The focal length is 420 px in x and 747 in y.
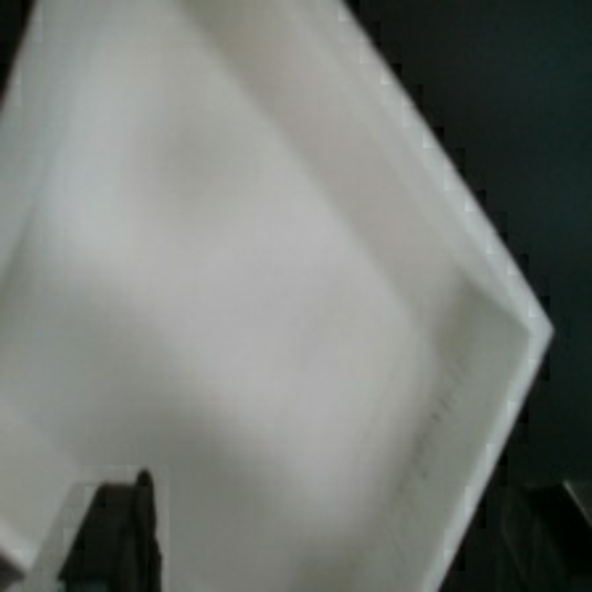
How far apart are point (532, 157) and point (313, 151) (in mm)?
120

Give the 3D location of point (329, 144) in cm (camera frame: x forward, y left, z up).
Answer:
(20.6, -1.4, 4.1)

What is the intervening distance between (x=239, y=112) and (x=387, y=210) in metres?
0.080

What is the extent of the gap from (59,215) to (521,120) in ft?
0.751

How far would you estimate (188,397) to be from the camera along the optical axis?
207mm

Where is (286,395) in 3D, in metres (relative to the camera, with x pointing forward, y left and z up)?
(0.218, 0.007, -0.031)

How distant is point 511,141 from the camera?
22.2 cm

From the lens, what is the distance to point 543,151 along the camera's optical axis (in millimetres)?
226

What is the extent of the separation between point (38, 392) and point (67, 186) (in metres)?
0.056

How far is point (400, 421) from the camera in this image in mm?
233

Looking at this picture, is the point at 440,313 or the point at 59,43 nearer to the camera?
the point at 59,43

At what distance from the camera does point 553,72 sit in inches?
8.73

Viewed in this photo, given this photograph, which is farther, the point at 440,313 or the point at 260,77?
the point at 440,313

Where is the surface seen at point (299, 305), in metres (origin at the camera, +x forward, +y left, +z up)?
(0.214, 0.000, -0.004)

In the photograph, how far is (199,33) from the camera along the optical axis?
0.188 metres

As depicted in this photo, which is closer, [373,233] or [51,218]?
[51,218]

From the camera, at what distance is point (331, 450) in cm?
22.7

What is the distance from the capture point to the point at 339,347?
221mm

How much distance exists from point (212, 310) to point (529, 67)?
0.585 ft

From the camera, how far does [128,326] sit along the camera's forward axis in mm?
197

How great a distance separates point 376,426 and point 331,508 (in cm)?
3.6
